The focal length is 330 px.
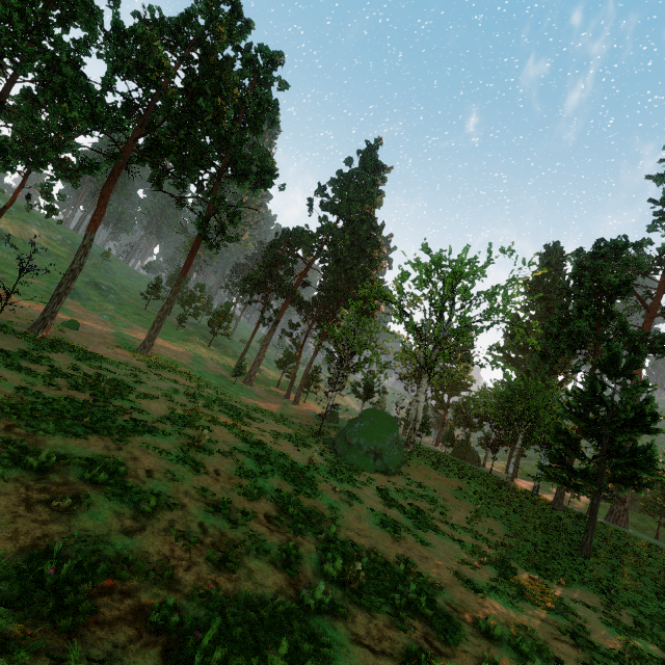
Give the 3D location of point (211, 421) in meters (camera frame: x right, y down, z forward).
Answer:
(-7.43, 5.46, 20.42)

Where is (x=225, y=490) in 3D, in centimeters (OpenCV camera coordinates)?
(-392, 583, 1223)

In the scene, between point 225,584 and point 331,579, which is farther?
point 331,579

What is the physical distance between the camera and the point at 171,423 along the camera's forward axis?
1697 cm

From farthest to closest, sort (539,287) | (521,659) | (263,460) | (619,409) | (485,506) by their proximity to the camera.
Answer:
(539,287) → (485,506) → (619,409) → (263,460) → (521,659)

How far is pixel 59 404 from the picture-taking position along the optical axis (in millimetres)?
13219

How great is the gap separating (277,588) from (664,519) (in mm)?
58399

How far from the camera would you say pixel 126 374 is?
23125mm

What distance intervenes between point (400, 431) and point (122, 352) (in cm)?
5931

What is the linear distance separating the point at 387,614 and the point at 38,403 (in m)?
13.9

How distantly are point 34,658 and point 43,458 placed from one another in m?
6.00

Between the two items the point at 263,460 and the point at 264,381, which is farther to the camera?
the point at 264,381

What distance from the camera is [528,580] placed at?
16.1 meters

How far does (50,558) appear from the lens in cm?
568

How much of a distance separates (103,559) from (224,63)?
130 feet

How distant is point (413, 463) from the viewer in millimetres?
30391

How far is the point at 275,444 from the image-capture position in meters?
21.4

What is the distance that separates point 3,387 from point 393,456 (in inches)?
991

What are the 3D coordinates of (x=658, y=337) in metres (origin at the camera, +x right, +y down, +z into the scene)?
(24.87, 0.36, 25.39)

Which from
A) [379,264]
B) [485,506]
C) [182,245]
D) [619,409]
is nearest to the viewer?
[619,409]

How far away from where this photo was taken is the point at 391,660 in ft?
24.1

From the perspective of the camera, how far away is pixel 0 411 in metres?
10.4
